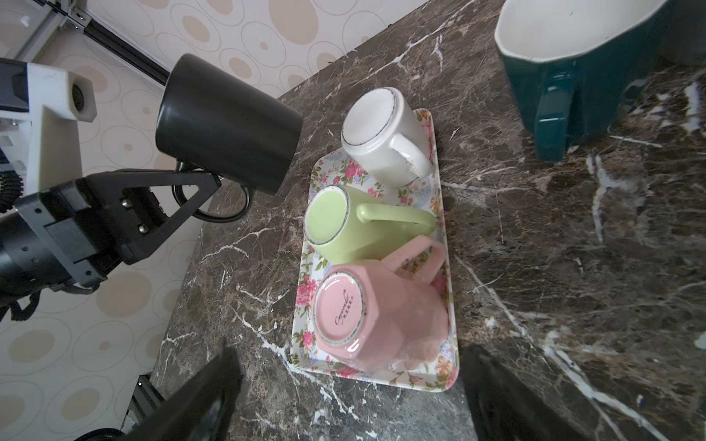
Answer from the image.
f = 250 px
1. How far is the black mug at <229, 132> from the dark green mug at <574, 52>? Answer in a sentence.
From the black mug at <229, 132> to the dark green mug at <574, 52> it is 22.6cm.
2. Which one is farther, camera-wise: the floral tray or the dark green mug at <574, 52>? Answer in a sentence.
Comparing how far the floral tray and the dark green mug at <574, 52> are from the camera, the farther is the floral tray.
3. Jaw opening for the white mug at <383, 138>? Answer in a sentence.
A gripper closing on the white mug at <383, 138> needs an opening of about 8.1cm.
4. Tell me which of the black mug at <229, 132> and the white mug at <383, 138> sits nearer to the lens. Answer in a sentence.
Measured from the camera, the closer of the black mug at <229, 132> and the white mug at <383, 138> is the black mug.
